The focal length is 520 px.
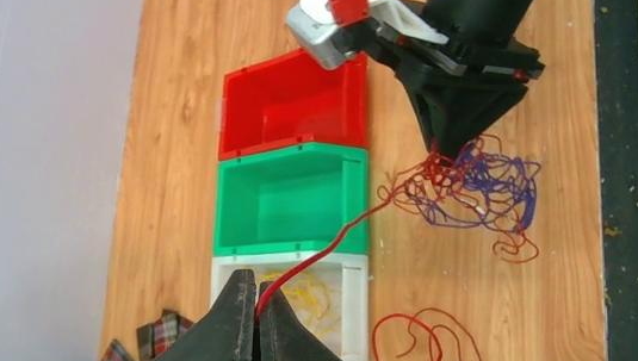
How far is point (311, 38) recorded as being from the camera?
0.931 ft

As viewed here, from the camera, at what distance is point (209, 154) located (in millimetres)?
771

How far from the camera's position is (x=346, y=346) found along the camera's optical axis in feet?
1.762

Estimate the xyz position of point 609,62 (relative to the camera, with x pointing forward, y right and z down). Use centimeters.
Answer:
(53.2, 27.4, -11.1)

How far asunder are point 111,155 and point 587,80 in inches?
27.46

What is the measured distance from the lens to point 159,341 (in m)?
0.718

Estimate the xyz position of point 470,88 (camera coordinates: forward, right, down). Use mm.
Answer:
(341, 93, -57)

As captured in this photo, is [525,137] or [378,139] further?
[378,139]

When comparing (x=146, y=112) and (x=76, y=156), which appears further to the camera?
(x=146, y=112)

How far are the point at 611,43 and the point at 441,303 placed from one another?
298 mm

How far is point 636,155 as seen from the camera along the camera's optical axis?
0.499 m

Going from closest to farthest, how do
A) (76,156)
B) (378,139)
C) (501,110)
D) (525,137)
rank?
(501,110) → (525,137) → (378,139) → (76,156)

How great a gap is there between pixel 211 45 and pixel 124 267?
15.15 inches

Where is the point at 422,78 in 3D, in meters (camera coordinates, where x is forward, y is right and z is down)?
(0.312, 0.058, -0.058)

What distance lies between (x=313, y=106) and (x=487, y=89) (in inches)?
14.50

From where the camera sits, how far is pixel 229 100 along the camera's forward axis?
67.0cm

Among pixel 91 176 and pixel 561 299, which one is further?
pixel 91 176

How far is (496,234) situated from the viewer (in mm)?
534

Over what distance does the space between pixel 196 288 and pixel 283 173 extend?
8.59 inches

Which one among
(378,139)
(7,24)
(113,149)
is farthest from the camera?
(113,149)

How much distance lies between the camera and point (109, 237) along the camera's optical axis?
0.838 meters

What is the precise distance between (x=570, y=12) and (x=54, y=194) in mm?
714

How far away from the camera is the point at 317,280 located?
616 mm
